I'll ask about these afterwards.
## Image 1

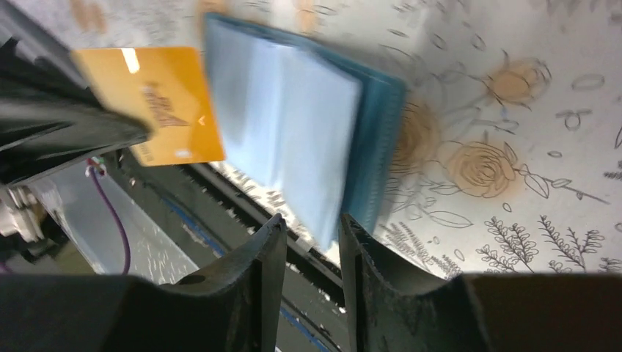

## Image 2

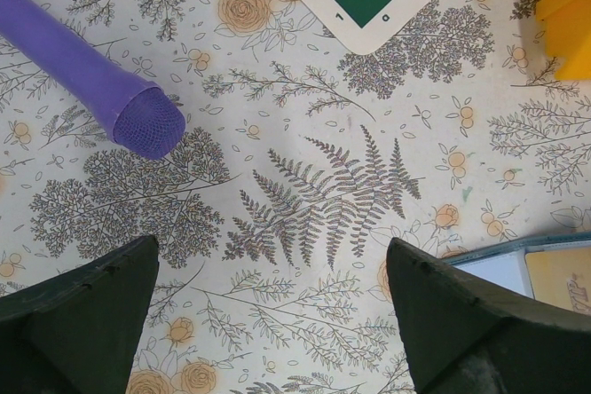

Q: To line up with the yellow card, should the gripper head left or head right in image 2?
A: right
